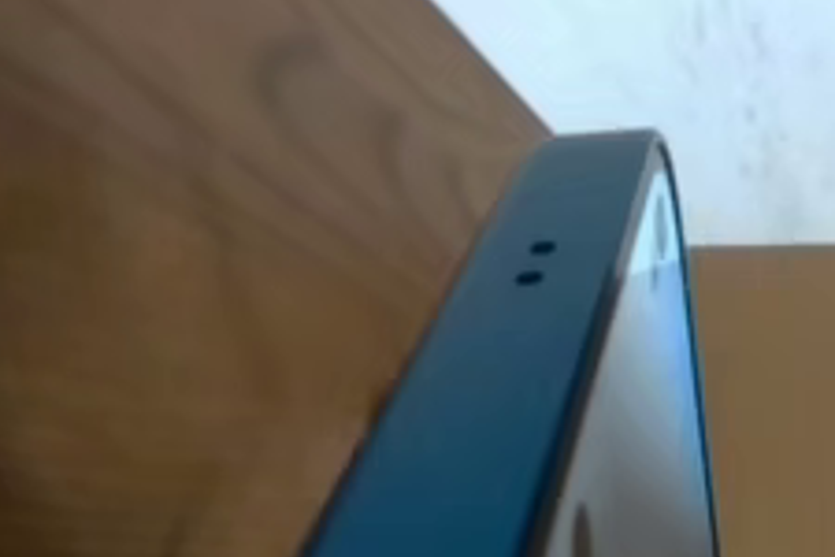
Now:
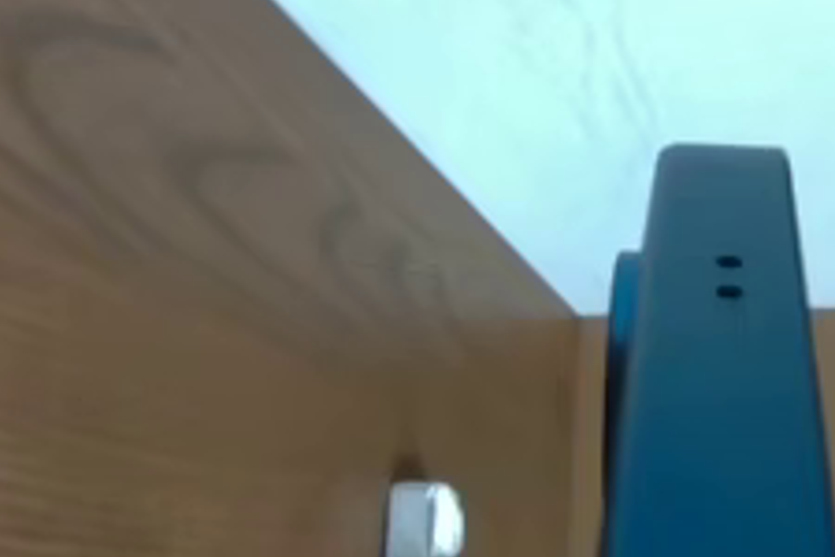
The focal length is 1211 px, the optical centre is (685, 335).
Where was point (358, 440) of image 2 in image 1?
[324, 359]
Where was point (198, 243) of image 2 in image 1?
[28, 38]
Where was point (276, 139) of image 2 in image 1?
out of view
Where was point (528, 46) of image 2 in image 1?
out of view
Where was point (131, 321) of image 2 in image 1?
out of view
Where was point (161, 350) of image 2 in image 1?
out of view
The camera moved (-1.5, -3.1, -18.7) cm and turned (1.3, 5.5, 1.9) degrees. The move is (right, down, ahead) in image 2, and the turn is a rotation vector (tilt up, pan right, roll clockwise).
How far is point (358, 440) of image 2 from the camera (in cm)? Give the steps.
Same point in image 1: (324, 359)
Lens distortion: small
Corrected for the turn = (324, 359) rotated by (-1.3, -5.5, -1.9) degrees = (194, 402)
Shift in x = 194 − 358 = -164 px
Pixels from centre = 194 − 685 = -491 px
Depth = (focal length × move right − pixels from centre × move ahead) ÷ shift = (1211 × (-1.5) − (-491) × (-18.7)) ÷ (-164) = (-1816.5 − 9181.7) ÷ (-164) = -10998.2 ÷ (-164) = 67.1 cm
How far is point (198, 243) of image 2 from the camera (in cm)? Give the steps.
Same point in image 1: (28, 38)
Lens distortion: small
Corrected for the turn = (28, 38) rotated by (-1.3, -5.5, -1.9) degrees = (-137, 75)
Shift in x = -137 − 198 = -335 px
Pixels from centre = -137 − 685 = -822 px
Depth = (focal length × move right − pixels from centre × move ahead) ÷ shift = (1211 × (-1.5) − (-822) × (-18.7)) ÷ (-335) = (-1816.5 − 15371.4) ÷ (-335) = -17187.9 ÷ (-335) = 51.3 cm
